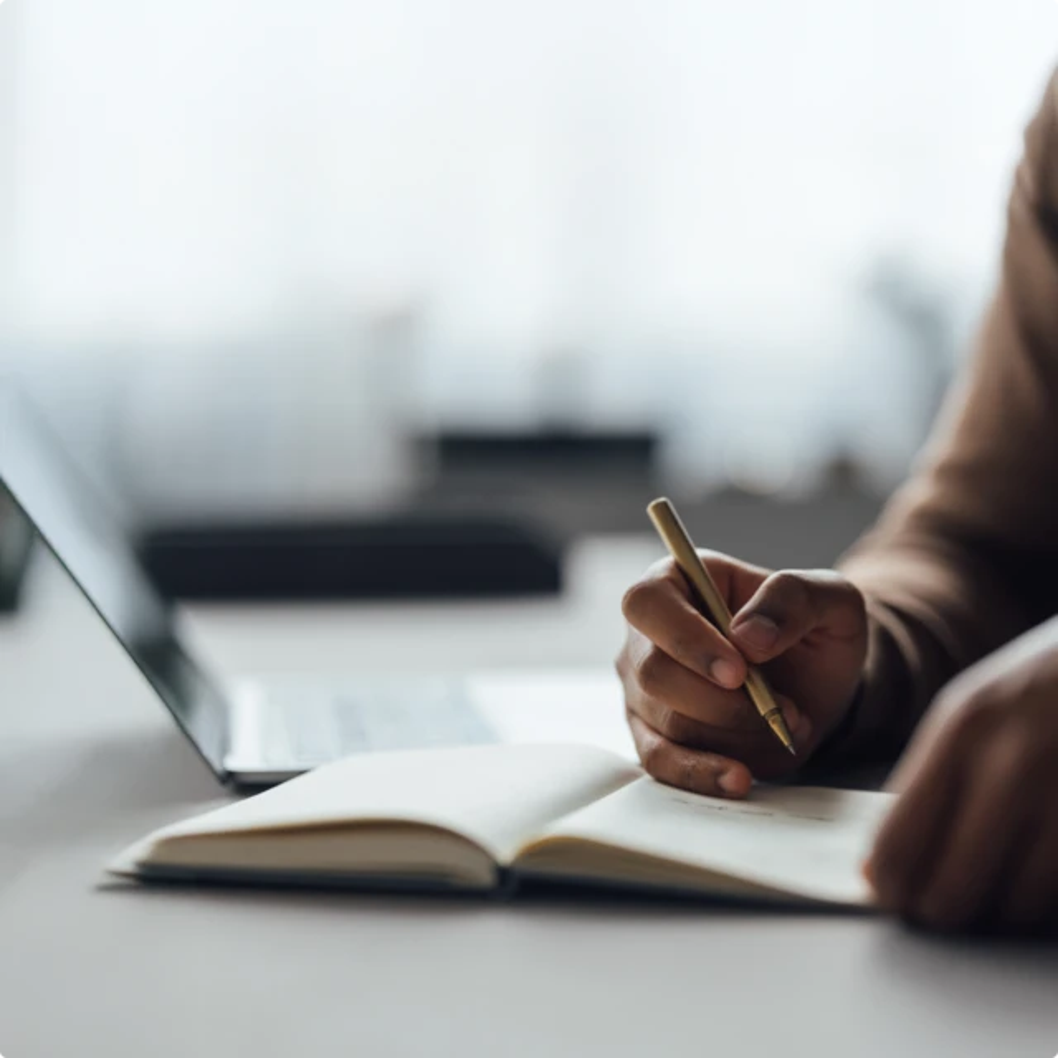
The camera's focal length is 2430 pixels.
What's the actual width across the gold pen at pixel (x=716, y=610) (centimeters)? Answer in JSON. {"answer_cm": 0.8}
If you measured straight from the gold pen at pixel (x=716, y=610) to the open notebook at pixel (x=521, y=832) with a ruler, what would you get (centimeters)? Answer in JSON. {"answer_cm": 15.0}
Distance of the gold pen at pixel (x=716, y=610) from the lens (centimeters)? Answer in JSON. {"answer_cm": 91.3}
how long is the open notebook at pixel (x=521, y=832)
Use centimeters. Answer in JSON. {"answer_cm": 25.1}
